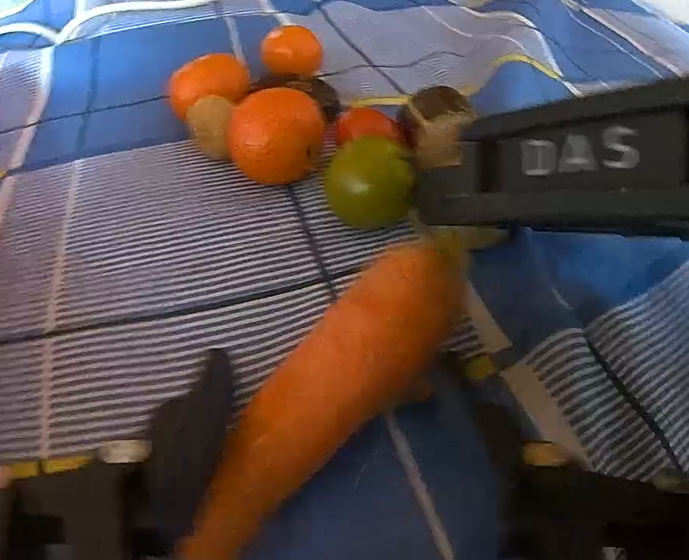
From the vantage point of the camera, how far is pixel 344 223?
0.574 feet

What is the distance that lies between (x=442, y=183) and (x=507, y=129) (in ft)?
0.25

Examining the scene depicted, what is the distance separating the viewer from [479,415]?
9.1 cm

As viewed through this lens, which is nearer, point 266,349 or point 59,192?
point 266,349

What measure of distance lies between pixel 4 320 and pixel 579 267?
0.21 m

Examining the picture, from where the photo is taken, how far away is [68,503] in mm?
64

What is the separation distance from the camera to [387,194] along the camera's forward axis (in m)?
0.16

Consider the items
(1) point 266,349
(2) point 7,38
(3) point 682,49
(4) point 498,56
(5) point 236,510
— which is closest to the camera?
(5) point 236,510

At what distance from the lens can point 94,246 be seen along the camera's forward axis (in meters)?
0.16

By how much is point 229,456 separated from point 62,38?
32.3 cm

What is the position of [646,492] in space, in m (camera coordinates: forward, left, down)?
(0.067, -0.054, 0.040)

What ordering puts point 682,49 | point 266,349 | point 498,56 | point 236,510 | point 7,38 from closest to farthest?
point 236,510
point 266,349
point 498,56
point 7,38
point 682,49

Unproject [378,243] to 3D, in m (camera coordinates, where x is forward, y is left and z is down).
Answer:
(0.169, -0.012, -0.013)

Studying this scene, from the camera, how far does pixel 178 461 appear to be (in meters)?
0.08

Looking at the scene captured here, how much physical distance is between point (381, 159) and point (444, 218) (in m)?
0.03

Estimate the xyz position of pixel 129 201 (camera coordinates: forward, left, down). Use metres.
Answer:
(0.181, 0.089, -0.031)

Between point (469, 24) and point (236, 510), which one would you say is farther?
point (469, 24)

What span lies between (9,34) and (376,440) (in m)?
0.48

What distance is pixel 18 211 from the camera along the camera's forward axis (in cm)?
17.3

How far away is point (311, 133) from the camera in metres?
0.18

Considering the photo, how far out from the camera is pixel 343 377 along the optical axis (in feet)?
0.35

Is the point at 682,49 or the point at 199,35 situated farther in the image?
the point at 682,49

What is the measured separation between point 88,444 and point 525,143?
128 mm
